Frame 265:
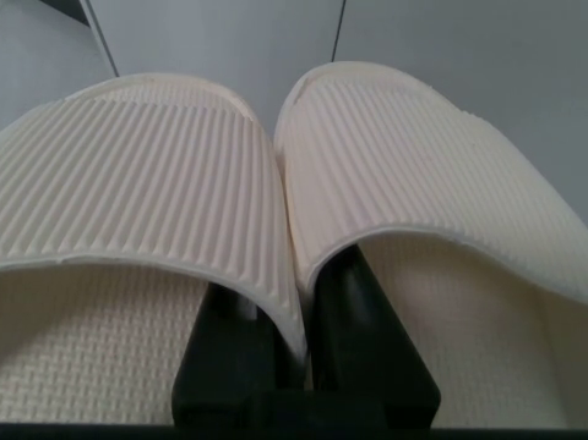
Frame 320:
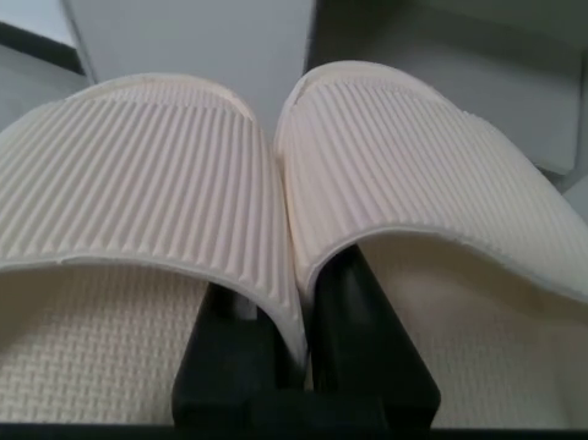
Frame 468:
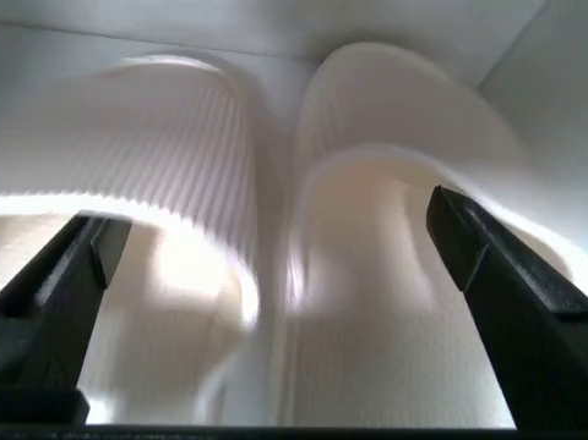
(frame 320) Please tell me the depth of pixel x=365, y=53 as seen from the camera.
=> Estimated at 519 mm.
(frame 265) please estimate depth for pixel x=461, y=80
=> Depth: 441 mm.
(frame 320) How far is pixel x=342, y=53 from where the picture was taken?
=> Depth: 520 mm.
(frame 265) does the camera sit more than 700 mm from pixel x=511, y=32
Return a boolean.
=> False
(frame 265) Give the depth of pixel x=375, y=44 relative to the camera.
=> 455 mm from the camera.
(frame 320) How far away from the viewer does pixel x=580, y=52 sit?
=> 524 mm from the camera.
